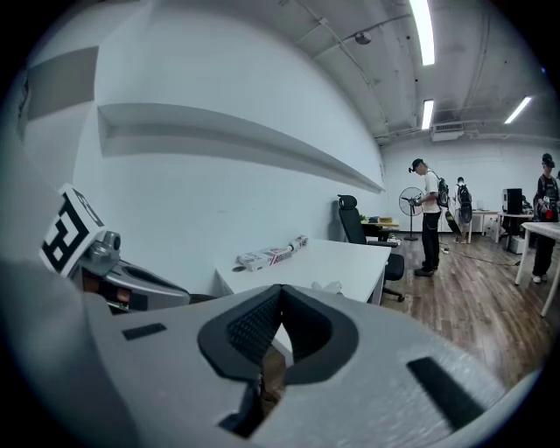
depth from camera for the spot at (210, 123)
(Unit: m) Answer in JSON.
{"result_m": 0.525}
what depth is the spot at (276, 178) at
(Unit: m) Answer in JSON.
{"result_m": 0.884}
Could you estimate how far the spot at (347, 171) is from the camera? (Unit: m) Answer in JSON.
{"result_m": 1.558}
Can you tell how far the spot at (382, 207) is from the camera? (Unit: m) Answer in JSON.
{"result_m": 3.696}
What is the true 3D distance from the spot at (179, 260) to the spot at (276, 178)? (Unit: m) Answer in JSON.
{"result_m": 0.745}
is the spot at (179, 260) further away than 0.2 m from cam
Answer in JSON.
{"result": true}
How far is the spot at (266, 117) from where the picture was taken? (Unit: m) Answer in JSON.
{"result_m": 0.632}
Please report the distance between the lens and the spot at (373, 143). (Unit: m) Answer in JSON.
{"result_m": 2.767}
